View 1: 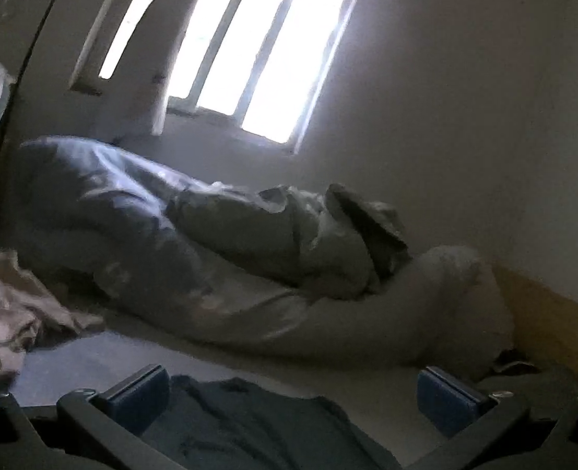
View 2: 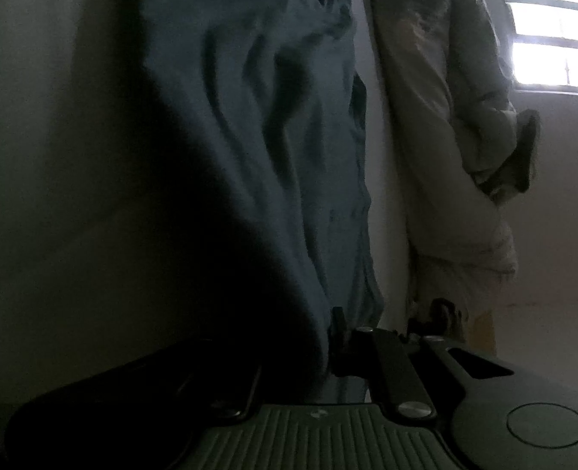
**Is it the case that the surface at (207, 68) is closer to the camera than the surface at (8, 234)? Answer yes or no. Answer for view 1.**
No

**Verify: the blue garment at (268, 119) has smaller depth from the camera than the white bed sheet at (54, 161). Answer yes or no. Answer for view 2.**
No

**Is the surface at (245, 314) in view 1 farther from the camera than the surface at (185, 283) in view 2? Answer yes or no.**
Yes

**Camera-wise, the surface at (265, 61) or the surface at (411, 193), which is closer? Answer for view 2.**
The surface at (265, 61)

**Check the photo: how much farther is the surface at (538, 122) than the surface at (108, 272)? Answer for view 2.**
About 0.53 m

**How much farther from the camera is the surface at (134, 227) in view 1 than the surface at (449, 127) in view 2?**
0.17 m

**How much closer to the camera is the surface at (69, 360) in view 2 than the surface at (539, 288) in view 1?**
1.29 m

